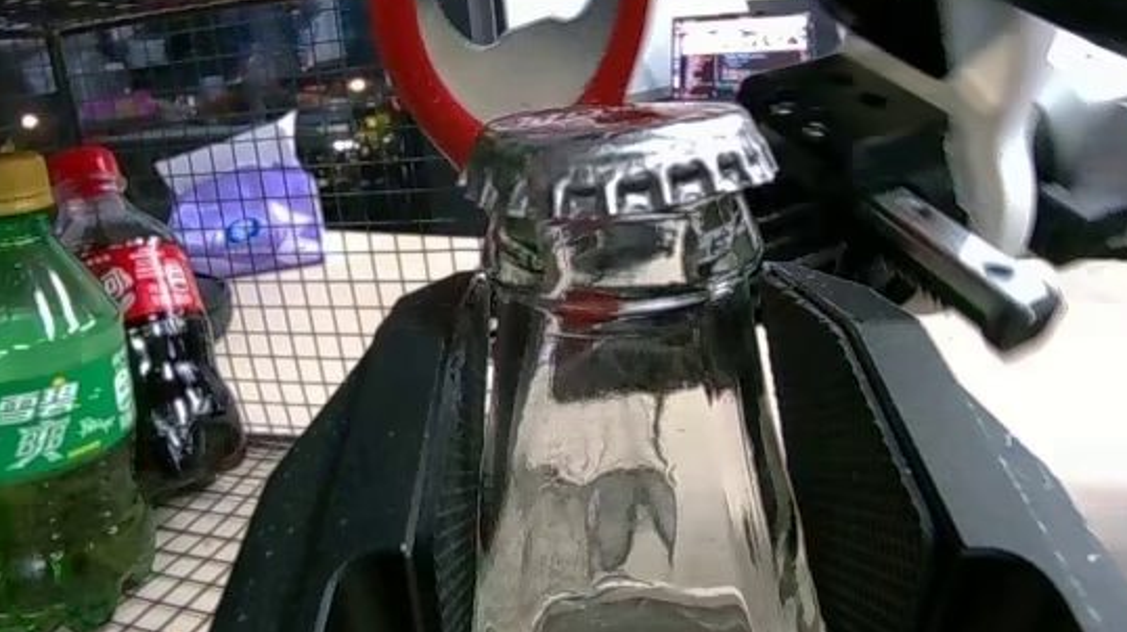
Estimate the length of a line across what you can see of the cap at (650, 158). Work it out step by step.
Actual size ≈ 3.1 cm
Edges: (467, 167), (769, 153)
Apparent size = √((769 − 467)² + (167 − 153)²) = 302 px
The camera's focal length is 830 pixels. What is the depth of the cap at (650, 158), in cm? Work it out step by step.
Depth = focal length × actual size / apparent size = 830 × 3.1 / 302 = 8.5 cm
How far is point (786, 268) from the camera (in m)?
0.099
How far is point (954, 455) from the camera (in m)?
0.063
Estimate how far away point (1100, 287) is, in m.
0.499
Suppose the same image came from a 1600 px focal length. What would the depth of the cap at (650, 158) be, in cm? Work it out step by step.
Depth = focal length × actual size / apparent size = 1600 × 3.1 / 302 = 16.4 cm
